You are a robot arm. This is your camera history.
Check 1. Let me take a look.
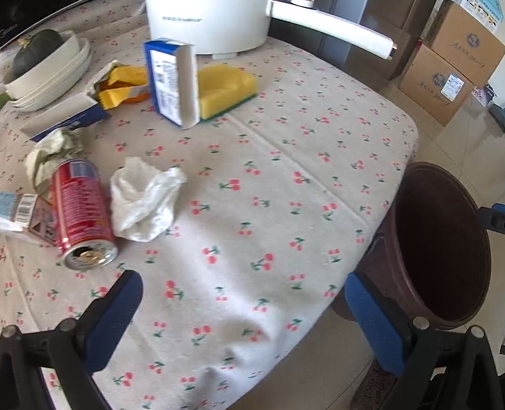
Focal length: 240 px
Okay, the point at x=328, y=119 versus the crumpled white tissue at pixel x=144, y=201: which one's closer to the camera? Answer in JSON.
{"value": "crumpled white tissue at pixel x=144, y=201"}
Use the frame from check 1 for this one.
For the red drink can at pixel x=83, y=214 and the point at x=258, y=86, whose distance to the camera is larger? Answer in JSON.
{"value": "point at x=258, y=86"}
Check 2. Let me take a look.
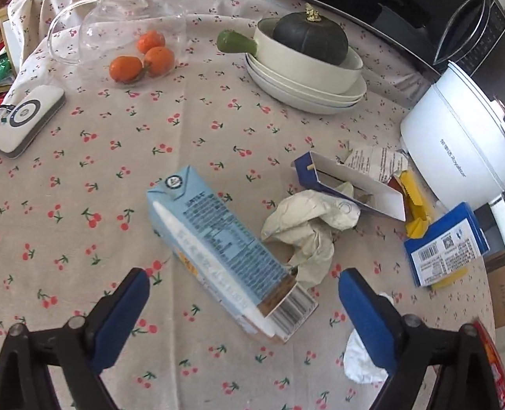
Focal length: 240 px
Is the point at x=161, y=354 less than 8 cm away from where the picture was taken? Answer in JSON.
{"value": false}
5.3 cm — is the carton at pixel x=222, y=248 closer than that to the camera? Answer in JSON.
{"value": false}
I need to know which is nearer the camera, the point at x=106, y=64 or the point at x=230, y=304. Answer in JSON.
{"value": "point at x=230, y=304"}
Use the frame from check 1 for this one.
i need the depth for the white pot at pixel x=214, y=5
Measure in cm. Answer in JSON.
{"value_cm": 24.7}
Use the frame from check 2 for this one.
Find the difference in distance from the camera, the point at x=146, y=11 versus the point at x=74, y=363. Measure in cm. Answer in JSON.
{"value_cm": 20.0}
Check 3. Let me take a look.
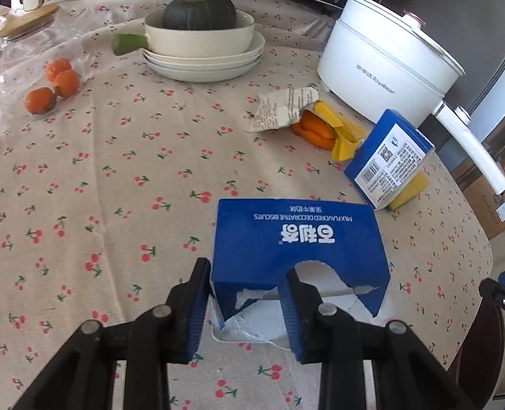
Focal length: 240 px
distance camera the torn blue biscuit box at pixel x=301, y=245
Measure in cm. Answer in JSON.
{"value_cm": 11.3}
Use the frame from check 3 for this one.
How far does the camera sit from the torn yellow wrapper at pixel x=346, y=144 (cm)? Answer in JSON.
{"value_cm": 19.4}
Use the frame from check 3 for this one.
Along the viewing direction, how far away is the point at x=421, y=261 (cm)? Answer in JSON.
{"value_cm": 21.7}
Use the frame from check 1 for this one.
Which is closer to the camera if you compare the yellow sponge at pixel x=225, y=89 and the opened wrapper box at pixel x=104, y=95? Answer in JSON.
{"value": "opened wrapper box"}
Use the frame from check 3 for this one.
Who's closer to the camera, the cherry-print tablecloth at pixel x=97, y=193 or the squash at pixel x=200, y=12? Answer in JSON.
{"value": "cherry-print tablecloth"}
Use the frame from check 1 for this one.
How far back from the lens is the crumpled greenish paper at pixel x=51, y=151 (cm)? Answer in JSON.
{"value_cm": 18.0}
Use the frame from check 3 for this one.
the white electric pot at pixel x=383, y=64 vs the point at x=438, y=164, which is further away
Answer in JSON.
{"value": "point at x=438, y=164"}
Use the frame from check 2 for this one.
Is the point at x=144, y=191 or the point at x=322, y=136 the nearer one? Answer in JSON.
{"value": "point at x=144, y=191"}
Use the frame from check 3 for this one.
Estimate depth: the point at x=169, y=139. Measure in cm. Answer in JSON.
{"value_cm": 22.2}
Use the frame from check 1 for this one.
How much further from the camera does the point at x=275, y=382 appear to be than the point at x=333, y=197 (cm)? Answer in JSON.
{"value_cm": 17.5}
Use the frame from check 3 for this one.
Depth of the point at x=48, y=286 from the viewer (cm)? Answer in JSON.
{"value_cm": 12.5}
